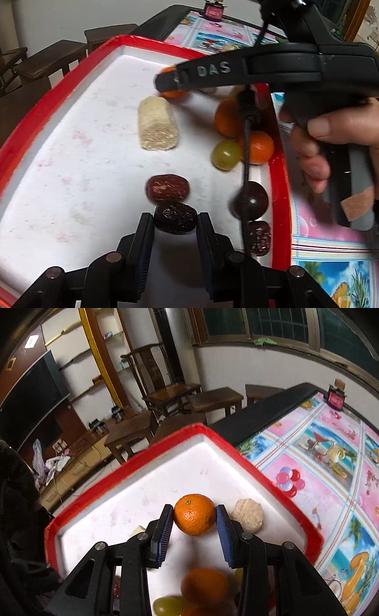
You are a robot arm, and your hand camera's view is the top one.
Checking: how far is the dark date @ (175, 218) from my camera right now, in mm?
116

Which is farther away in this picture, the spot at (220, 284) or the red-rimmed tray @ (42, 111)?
red-rimmed tray @ (42, 111)

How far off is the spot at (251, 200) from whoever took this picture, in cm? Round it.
14

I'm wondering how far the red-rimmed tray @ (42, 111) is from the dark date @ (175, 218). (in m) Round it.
0.14

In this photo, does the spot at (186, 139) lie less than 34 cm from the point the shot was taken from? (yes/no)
yes

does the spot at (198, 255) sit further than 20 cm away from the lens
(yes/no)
no

